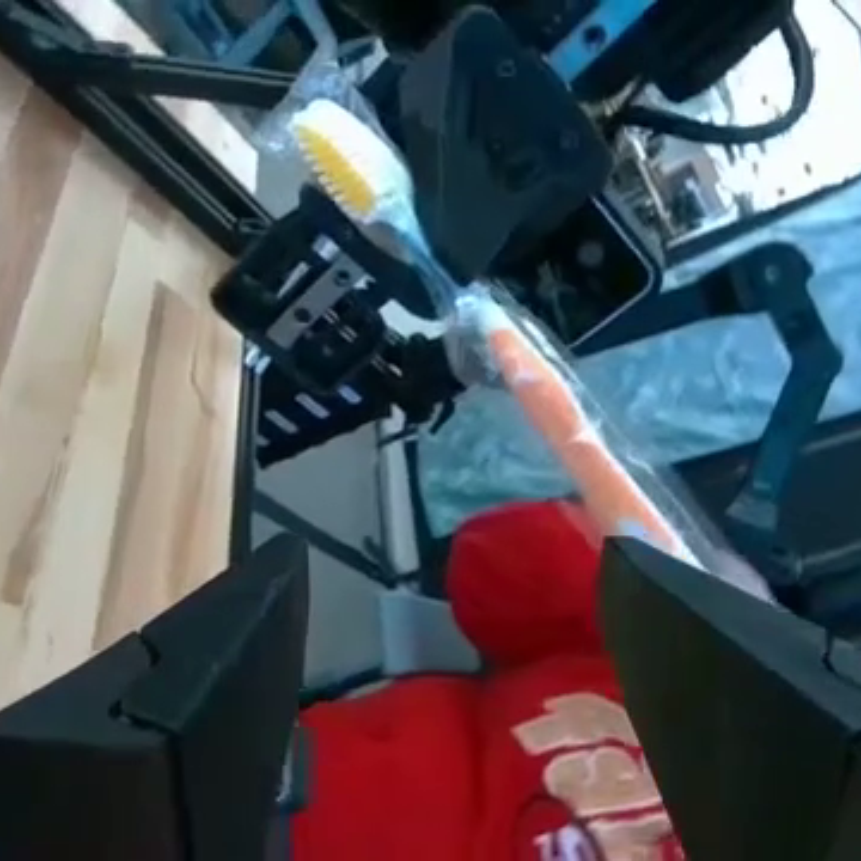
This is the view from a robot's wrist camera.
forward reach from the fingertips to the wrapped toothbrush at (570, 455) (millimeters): 53
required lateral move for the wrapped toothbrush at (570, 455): right
